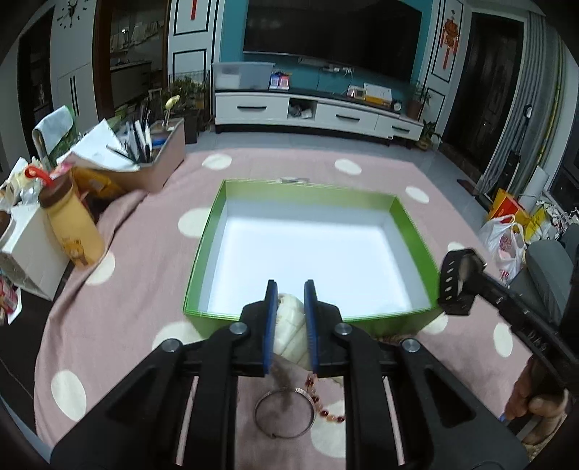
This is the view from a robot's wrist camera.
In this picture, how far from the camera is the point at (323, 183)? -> That's 46.6 centimeters.
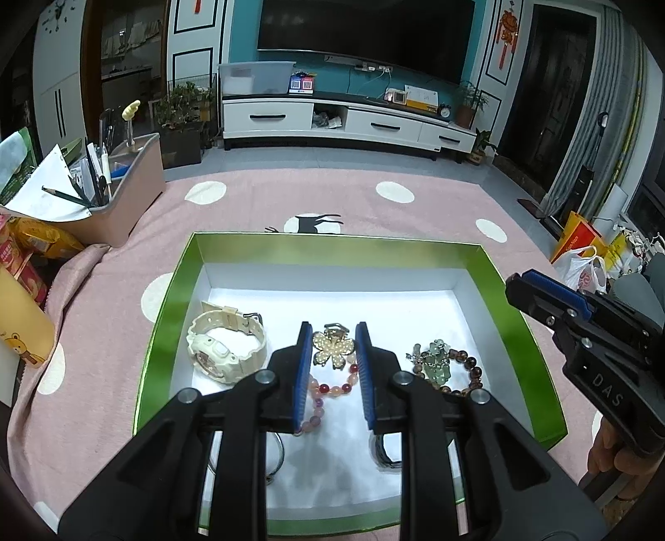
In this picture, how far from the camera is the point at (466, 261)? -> That's 24.4 centimeters.
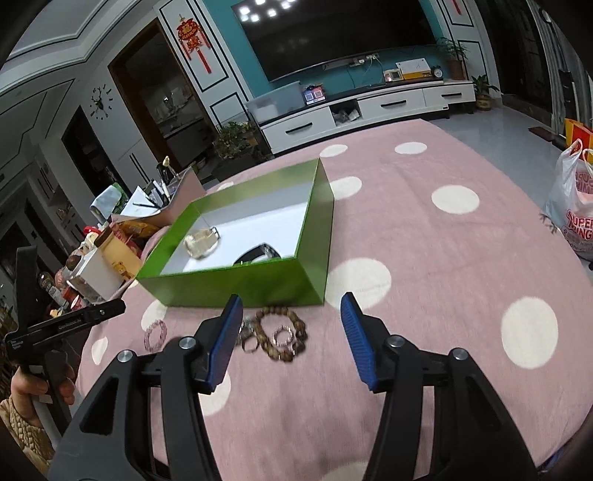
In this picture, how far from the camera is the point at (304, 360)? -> That's 18.6 centimeters.
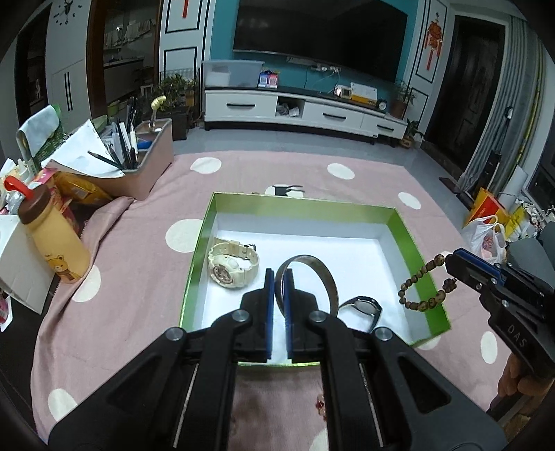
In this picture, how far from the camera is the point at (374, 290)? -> That's 26.9 centimeters.
